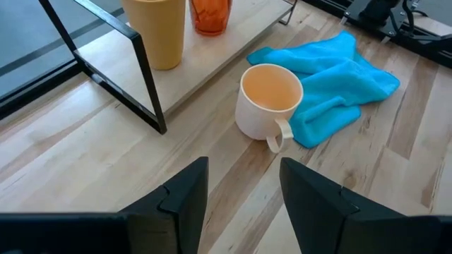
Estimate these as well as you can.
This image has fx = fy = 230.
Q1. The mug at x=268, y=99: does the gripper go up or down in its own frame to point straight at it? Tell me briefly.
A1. The gripper should go down.

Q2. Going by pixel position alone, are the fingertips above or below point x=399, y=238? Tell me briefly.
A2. The fingertips appear above point x=399, y=238 in the image.

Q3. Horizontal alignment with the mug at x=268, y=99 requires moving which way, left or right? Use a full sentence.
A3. Relative to the gripper, the mug at x=268, y=99 is on the right.

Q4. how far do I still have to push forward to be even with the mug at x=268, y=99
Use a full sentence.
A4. The approach depth from the fingertips to the mug at x=268, y=99 is about 27.3cm.

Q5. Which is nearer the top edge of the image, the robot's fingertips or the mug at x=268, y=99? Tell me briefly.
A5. The mug at x=268, y=99 is nearer the top of the image than the robot's fingertips.

